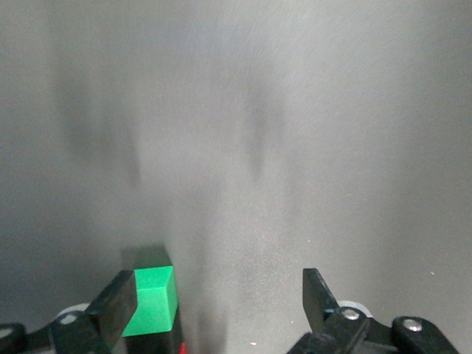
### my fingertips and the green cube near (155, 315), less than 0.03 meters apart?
no

